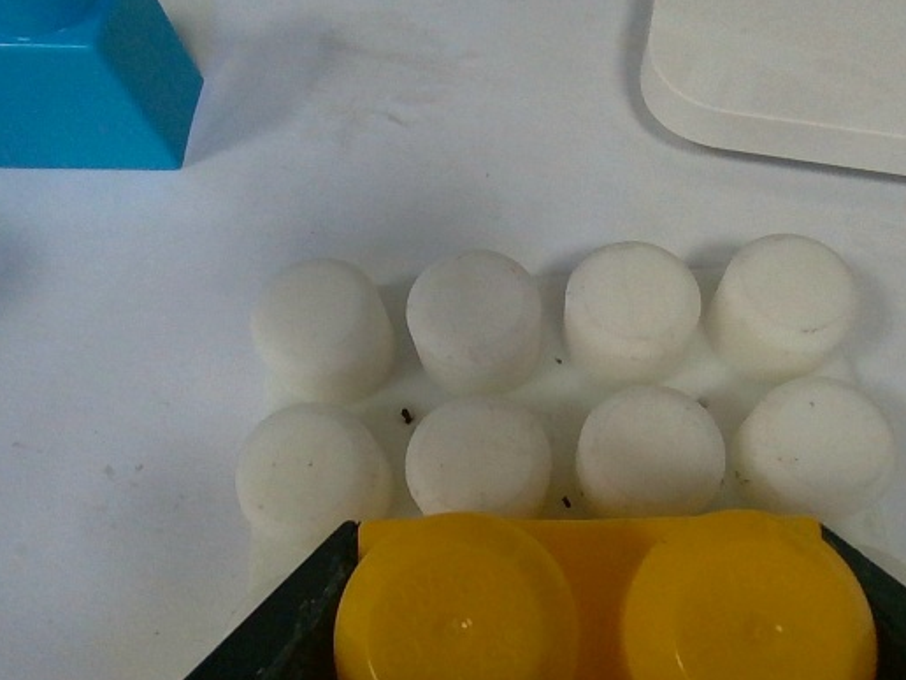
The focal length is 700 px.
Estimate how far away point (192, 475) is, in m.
0.15
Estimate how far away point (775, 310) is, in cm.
14.5
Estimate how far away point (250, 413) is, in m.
0.15
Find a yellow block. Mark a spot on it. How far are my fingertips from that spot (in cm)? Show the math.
Where the fingertips would meet: pixel (573, 572), depth ≈ 10.2 cm
Yellow block: pixel (703, 642), depth ≈ 7.3 cm
Forward = object depth - fingertip depth = 7.3 - 10.2 = -2.9 cm
Right of the fingertips ≈ 1.1 cm
Down from the fingertips ≈ 0.1 cm
Distance = sqrt(forward^2 + right^2 + down^2) = sqrt((-2.9)^2 + 1.1^2 + 0.1^2) = 3.1 cm
